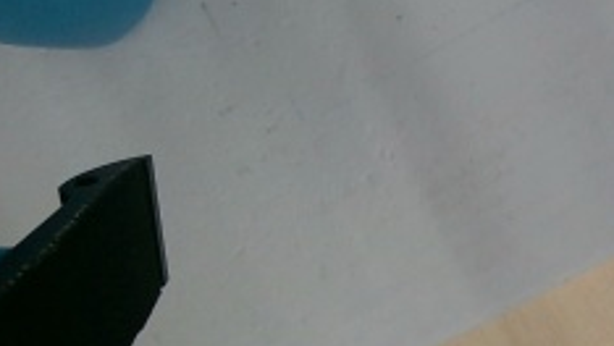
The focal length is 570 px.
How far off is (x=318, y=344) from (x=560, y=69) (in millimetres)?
168

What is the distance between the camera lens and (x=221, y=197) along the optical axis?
262 mm

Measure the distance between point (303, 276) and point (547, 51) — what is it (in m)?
0.149

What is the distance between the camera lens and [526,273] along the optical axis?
260 millimetres

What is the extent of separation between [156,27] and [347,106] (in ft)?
0.289

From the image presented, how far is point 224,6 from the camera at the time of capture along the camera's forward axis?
24.2 cm

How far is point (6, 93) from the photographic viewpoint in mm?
259

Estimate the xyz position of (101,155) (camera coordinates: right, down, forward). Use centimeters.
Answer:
(-9.0, -0.8, 26.2)

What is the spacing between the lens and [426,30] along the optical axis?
237 mm

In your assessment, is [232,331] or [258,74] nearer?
[258,74]

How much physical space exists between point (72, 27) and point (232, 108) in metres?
0.076

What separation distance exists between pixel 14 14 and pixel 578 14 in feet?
0.686

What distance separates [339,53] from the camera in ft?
0.797

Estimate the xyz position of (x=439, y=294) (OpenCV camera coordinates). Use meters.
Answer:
(0.062, 0.057, 0.266)

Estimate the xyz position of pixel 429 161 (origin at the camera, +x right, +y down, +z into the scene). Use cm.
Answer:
(5.5, -0.5, 25.1)

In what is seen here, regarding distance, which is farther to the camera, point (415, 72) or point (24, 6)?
point (415, 72)

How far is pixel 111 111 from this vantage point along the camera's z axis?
257 mm

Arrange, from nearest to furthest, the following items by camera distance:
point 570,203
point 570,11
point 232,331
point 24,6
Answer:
point 24,6, point 570,11, point 570,203, point 232,331

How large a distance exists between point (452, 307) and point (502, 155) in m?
0.076

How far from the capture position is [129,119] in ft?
0.845

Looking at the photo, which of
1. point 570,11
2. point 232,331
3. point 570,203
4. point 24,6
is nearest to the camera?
point 24,6

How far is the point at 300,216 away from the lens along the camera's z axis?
10.30 inches

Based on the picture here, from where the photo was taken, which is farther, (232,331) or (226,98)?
(232,331)
